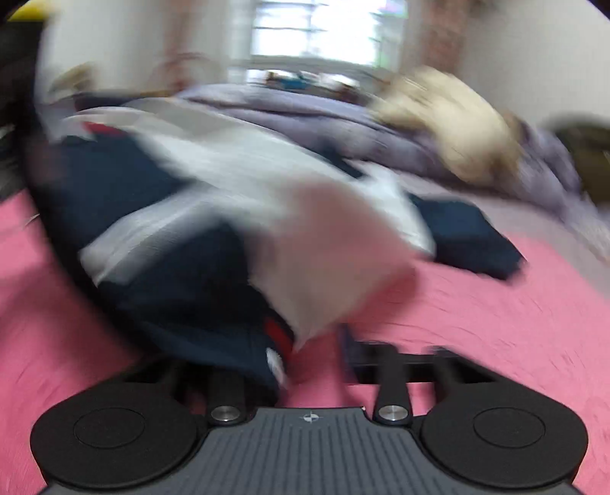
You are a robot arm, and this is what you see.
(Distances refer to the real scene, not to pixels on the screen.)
range pixel [380, 358] to pixel [240, 69]:
330 cm
estimated depth of pixel [107, 412]:
5 cm
distance between pixel [344, 37] and pixel [345, 56]:
25 cm
pixel [345, 56] distance from lens:
255 cm
pixel [225, 110] → pixel [470, 417] length:
112 cm
pixel [344, 37] distance from lens:
243 cm
